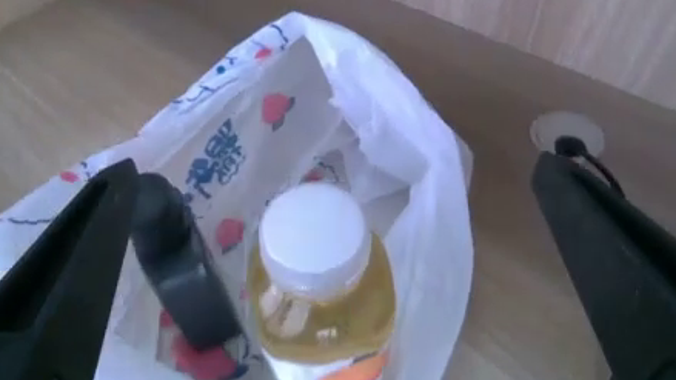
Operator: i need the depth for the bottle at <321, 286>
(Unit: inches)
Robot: It's about 6.7 in away.
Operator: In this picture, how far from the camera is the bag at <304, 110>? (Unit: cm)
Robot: Its depth is about 40.6 cm.
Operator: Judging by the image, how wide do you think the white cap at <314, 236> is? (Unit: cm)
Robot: Probably around 3.8 cm.
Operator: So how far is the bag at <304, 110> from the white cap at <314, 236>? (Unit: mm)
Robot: I get 250 mm.
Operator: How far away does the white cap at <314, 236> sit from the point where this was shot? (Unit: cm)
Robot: Maybe 17.1 cm.
